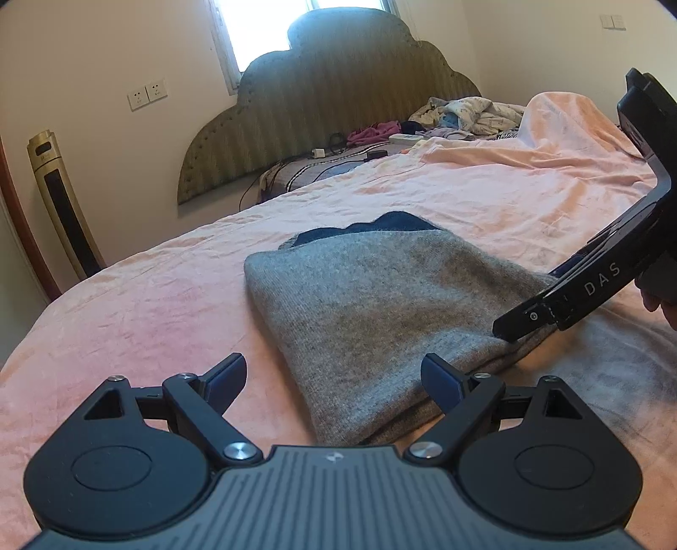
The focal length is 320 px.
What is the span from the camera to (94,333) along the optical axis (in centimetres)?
34.9

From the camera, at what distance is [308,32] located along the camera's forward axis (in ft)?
3.813

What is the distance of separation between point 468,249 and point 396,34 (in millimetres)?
1796

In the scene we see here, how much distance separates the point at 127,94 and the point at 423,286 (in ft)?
4.584

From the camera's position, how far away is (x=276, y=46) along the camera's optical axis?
1.195 m

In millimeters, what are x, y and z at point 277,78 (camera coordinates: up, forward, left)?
(914, 1196, 246)

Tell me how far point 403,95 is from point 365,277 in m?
1.698

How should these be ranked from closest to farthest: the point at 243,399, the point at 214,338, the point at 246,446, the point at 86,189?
the point at 246,446 < the point at 243,399 < the point at 214,338 < the point at 86,189

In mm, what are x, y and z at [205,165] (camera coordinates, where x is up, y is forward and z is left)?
(493, 1194, 535)

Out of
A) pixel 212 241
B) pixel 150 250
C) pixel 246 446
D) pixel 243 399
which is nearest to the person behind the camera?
pixel 246 446

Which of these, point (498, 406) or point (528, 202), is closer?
point (498, 406)

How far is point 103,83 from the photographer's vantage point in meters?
0.854

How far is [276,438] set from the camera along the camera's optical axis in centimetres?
17.6

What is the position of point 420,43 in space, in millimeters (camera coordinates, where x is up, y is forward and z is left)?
(1434, 1449, -530)

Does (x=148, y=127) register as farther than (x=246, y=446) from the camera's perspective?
Yes

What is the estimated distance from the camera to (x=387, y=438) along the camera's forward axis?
0.493ft

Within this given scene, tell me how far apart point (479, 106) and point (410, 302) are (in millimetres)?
1286

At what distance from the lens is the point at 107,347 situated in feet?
1.023

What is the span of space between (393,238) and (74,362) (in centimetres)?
41.0

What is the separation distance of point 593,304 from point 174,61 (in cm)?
152.7

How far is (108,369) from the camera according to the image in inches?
10.75

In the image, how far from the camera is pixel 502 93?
5.723 ft
